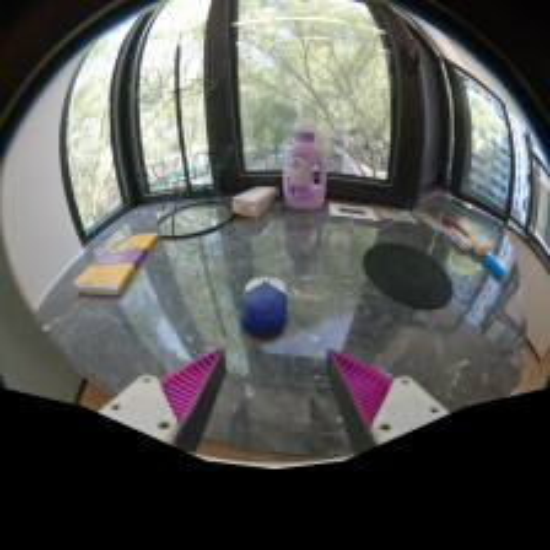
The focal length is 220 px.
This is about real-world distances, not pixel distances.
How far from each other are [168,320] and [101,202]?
0.880 m

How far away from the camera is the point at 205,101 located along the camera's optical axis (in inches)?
20.58

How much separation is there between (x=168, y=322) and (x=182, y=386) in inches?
9.30

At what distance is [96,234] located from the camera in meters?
0.609

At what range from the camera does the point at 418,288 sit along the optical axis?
0.343 meters

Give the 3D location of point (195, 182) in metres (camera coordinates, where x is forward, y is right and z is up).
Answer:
(0.767, -0.322, 0.367)

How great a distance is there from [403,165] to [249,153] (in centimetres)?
55.3

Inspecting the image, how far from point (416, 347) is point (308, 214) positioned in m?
0.465

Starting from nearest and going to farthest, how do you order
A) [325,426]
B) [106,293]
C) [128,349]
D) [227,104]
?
[325,426], [128,349], [106,293], [227,104]

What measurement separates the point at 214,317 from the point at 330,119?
703 mm

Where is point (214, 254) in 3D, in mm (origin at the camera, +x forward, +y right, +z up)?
(452, -131, 44)

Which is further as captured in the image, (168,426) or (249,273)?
(249,273)

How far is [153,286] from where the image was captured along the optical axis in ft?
1.225

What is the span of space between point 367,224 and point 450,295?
0.309m

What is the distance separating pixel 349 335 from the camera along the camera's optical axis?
0.911ft

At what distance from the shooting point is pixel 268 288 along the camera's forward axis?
0.977 ft

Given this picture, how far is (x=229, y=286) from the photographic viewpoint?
367mm

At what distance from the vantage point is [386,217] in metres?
0.600

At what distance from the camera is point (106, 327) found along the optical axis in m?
0.282

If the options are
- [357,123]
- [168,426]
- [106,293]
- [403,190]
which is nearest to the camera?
[168,426]

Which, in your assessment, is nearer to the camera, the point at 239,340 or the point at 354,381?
the point at 354,381

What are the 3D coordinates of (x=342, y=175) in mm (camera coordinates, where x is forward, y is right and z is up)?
(667, 234, 344)

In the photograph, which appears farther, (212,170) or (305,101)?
(212,170)
